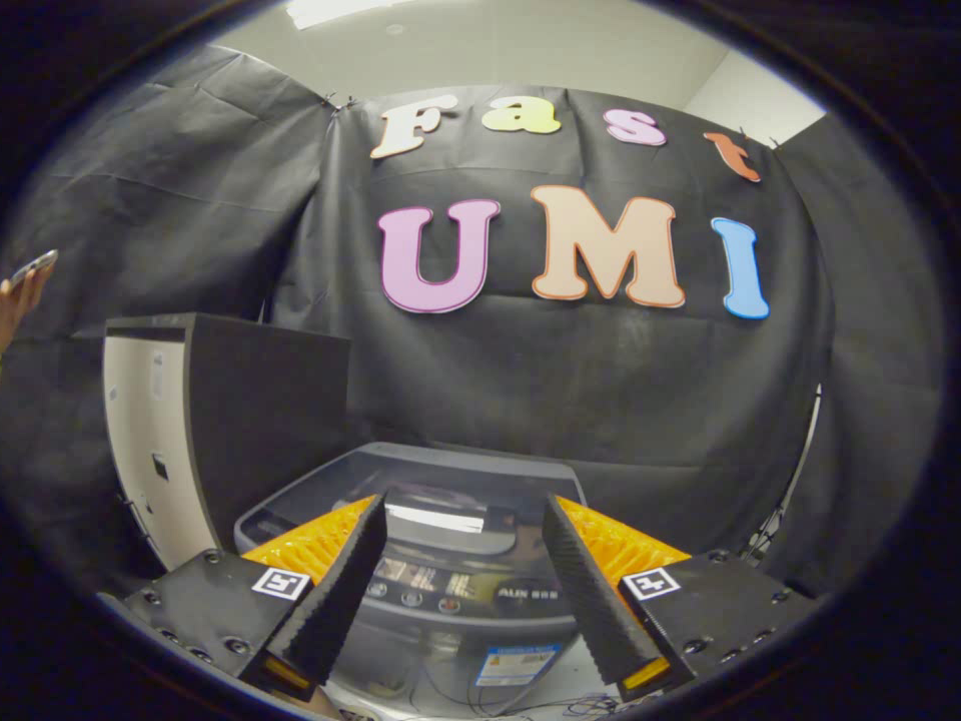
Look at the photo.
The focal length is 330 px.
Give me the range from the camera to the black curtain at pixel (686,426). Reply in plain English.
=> From the lens, the black curtain at pixel (686,426) is about 57.7 centimeters away.
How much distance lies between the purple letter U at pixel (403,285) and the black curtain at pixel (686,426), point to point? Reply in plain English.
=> The purple letter U at pixel (403,285) and the black curtain at pixel (686,426) sit about 70.6 centimeters from each other.
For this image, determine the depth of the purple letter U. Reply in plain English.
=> From the lens, the purple letter U is about 69.9 centimeters away.
